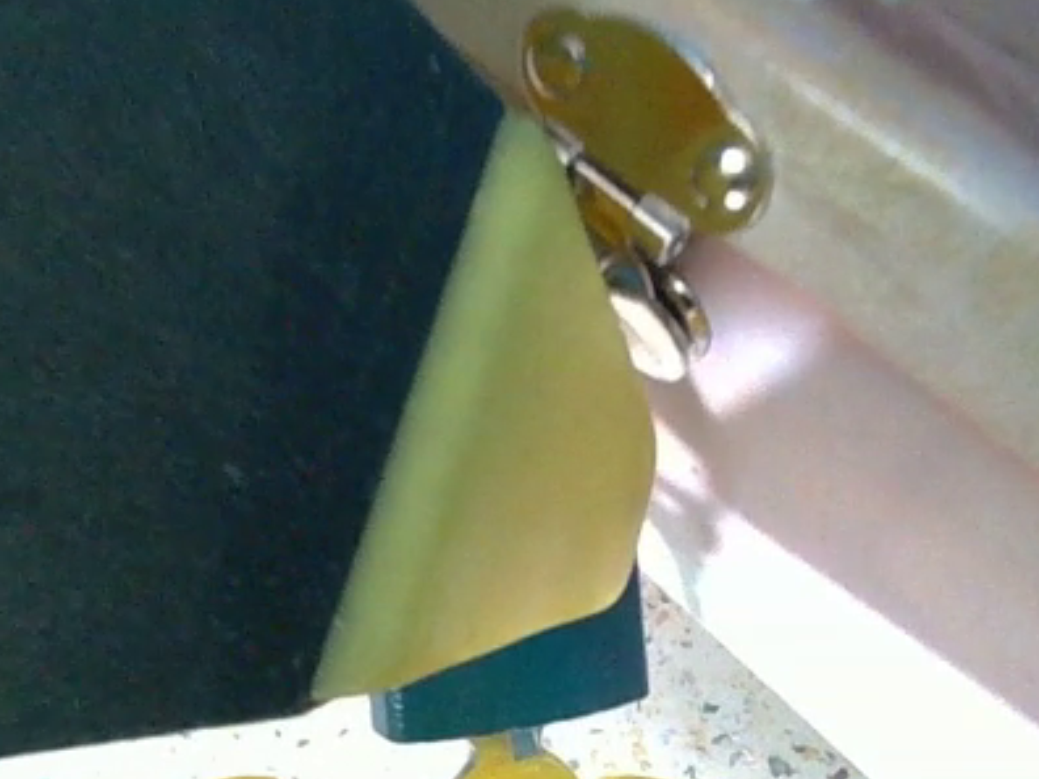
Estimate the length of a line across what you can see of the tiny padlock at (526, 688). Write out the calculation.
Physical size ~ 2.3 cm
Endpoints: (410, 744), (645, 631)
Apparent size = sqrt((645 - 410)**2 + (744 - 631)**2) = 261 px
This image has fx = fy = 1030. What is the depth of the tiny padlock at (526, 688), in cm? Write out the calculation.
Distance from the camera = focal length * physical size / apparent size = 1030 * 2.3 / 261 = 9.1 cm
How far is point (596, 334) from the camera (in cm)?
7.1
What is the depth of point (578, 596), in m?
0.078
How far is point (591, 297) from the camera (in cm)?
7.0
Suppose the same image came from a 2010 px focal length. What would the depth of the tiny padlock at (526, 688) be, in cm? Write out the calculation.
Distance from the camera = focal length * physical size / apparent size = 2010 * 2.3 / 261 = 17.7 cm
